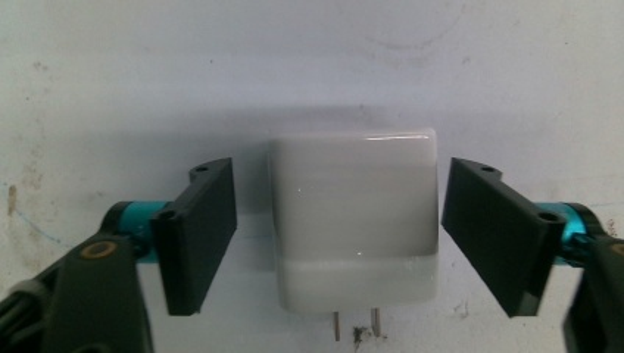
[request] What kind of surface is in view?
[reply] A white, slightly dirty surface
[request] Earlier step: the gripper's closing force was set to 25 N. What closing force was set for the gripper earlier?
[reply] The closing force was set to 25 N.
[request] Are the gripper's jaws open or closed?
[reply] The jaws are open, with one on each side.
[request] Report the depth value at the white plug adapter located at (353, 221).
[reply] around 85 mm
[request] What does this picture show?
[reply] A glossy white, block-shaped object with two thin metal prongs sits between the black jaws of a gripper on a pale, marked surface.
